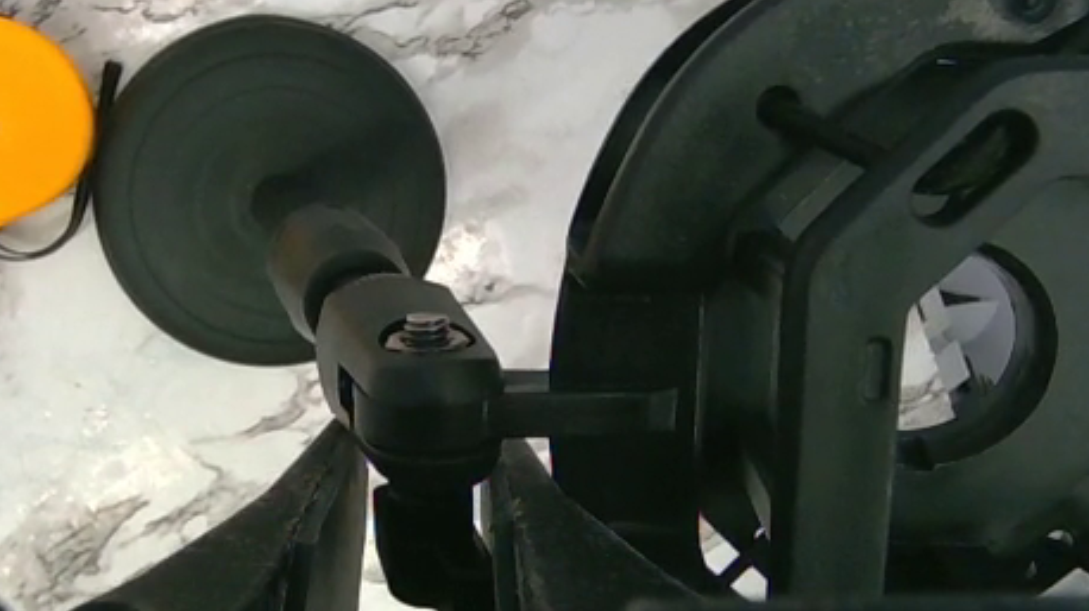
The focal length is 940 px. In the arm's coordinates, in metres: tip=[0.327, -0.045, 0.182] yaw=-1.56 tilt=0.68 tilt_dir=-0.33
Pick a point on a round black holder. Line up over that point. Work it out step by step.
Round black holder: at (255, 110)
Where the gripper would land: (422, 440)
Error right in the picture ≈ -0.014 m
Error up in the picture ≈ 0.050 m
Picture right, in the arm's axes = (cos(yaw), sin(yaw)) = (cos(-1.56), sin(-1.56)) = (0.011, -1.000)
Picture up, in the arm's axes = (-sin(yaw), cos(yaw)) = (1.000, 0.011)
Move = error right * picture right + error up * picture up = -0.014 * (0.011, -1.000) + 0.050 * (1.000, 0.011) = (0.050, 0.015) m
Target = tip + move = (0.327, -0.045) + (0.050, 0.015) = (0.377, -0.030) m
Distance to move = sqrt(0.050^2 + 0.015^2) = 0.052 m
Lined up to begin with (within 0.02 m)? 0.052 >= 0.02, so no
